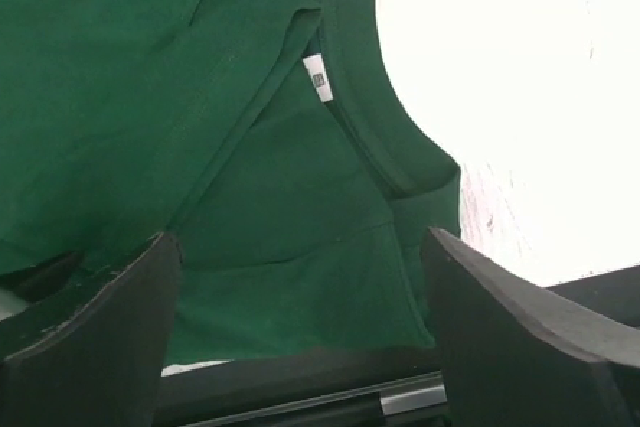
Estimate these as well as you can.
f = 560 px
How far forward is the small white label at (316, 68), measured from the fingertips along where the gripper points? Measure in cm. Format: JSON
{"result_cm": 15}

